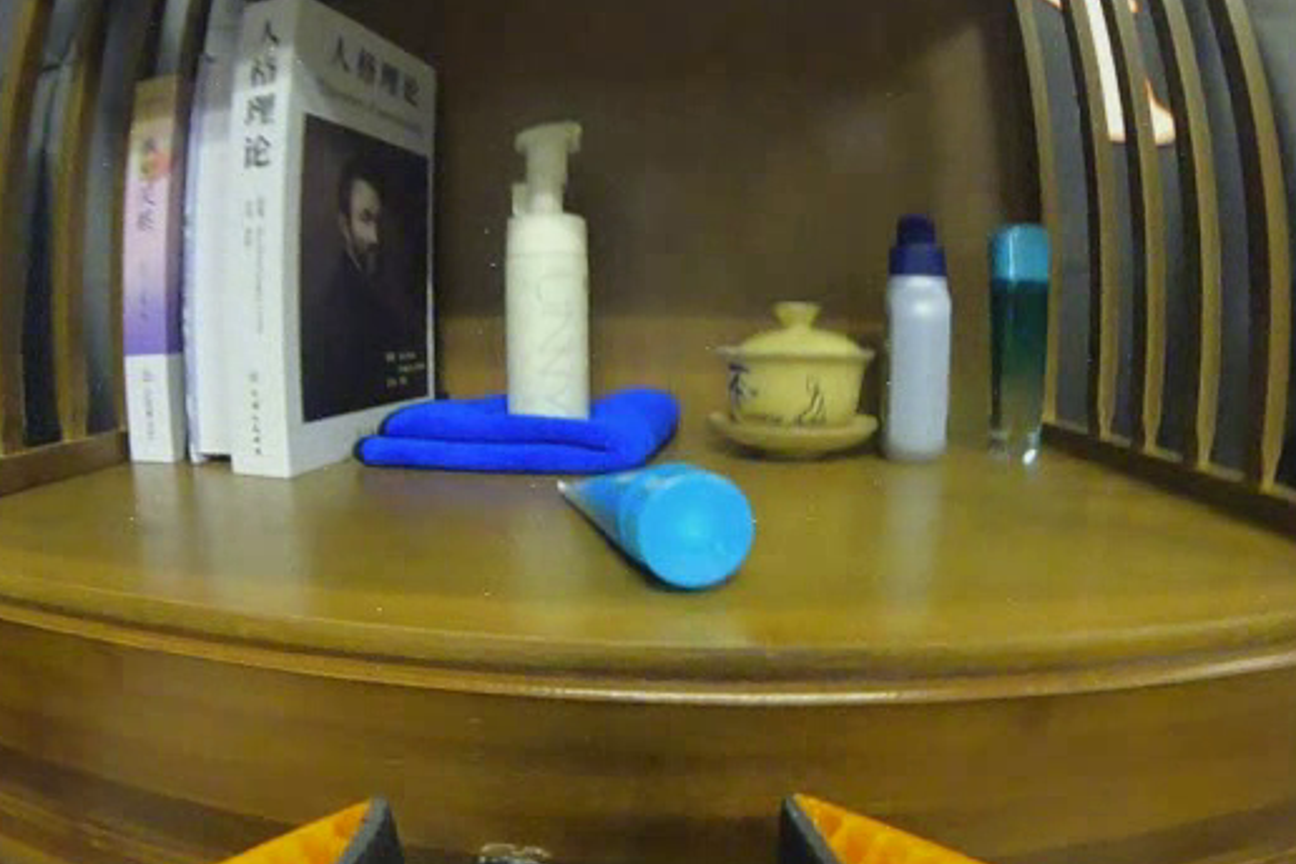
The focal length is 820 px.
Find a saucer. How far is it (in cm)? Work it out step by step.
Location: (772, 438)
Endpoints: (722, 434), (870, 434)
Size in the image = 870 - 722 = 148 px
True size: about 7.3 cm
Distance from the camera = focal length * true size / size in the image = 820 * 7.3 / 148 = 40.4 cm
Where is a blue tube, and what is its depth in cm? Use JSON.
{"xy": [671, 513], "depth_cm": 20.8}
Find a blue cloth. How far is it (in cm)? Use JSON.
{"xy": [458, 438], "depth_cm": 38.3}
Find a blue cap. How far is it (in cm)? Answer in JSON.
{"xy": [1018, 249], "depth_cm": 38.5}
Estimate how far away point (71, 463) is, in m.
0.353
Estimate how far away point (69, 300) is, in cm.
34.1
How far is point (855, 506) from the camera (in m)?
0.297
